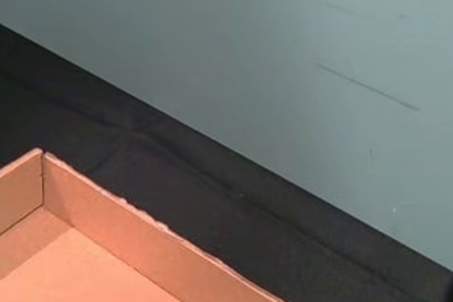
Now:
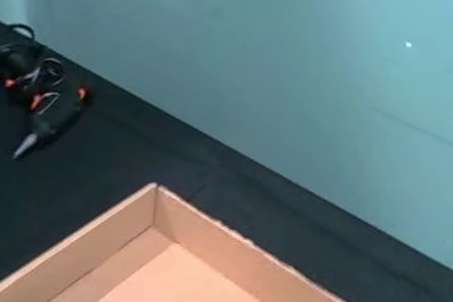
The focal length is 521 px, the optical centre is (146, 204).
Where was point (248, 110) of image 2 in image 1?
[177, 68]
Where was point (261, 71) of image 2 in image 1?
[191, 23]
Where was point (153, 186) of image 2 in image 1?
[37, 153]
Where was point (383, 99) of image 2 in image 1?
[326, 53]
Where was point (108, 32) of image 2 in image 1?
out of view
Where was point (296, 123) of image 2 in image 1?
[231, 82]
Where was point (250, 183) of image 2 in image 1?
[172, 149]
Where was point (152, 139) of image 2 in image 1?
[50, 94]
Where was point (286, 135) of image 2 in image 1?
[219, 96]
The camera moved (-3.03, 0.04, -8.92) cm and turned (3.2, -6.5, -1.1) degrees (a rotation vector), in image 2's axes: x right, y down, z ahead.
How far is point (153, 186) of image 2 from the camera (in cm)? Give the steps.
Match in image 1: (37, 153)
Lens distortion: small
With the camera's turn undone = (37, 153) rotated by (-3.2, 6.5, 1.1) degrees = (99, 181)
Disparity in x = 99 - 153 = -54 px
Pixels from centre = 99 - 146 = -47 px
Depth = (focal length * move right - pixels from centre * move ahead) / disparity = (521 * (-3.03) - (-47) * (-8.92)) / (-54) = (-1578.63 - 419.24) / (-54) = -1997.87 / (-54) = 37.0 cm
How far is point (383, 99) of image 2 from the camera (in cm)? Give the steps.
Match in image 1: (326, 53)
Lens distortion: small
With the camera's turn undone = (326, 53) rotated by (-3.2, 6.5, 1.1) degrees = (395, 82)
Disparity in y = 82 - 99 = -17 px
Pixels from centre = 82 - 204 = -122 px
Depth = (focal length * move down - pixels from centre * move ahead) / disparity = (521 * 0.04 - (-122) * (-8.92)) / (-17) = (20.84 - 1088.24) / (-17) = -1067.4 / (-17) = 62.8 cm
